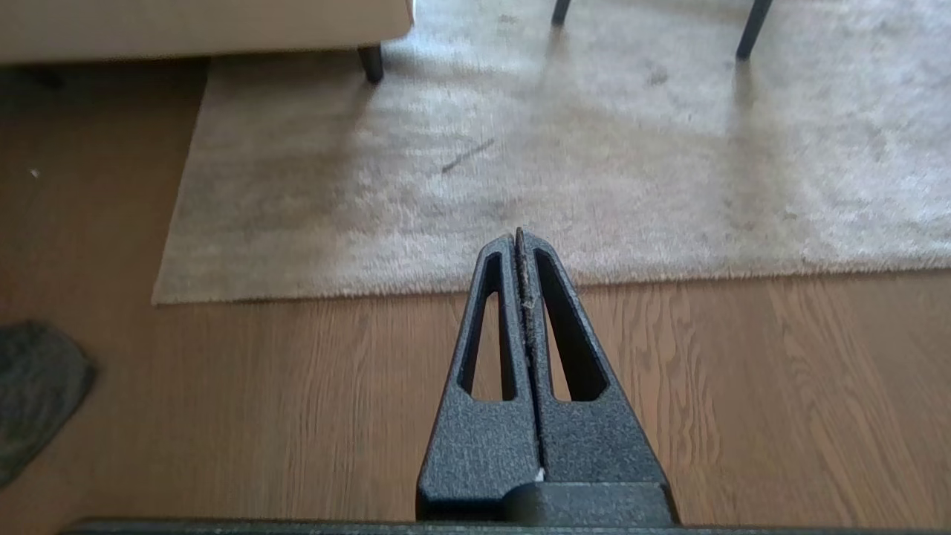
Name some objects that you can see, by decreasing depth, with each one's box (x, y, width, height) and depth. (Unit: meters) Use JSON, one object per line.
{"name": "dark-legged chair", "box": [357, 44, 26, 40], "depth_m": 0.893}
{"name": "beige rug", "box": [154, 0, 797, 303], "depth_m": 0.866}

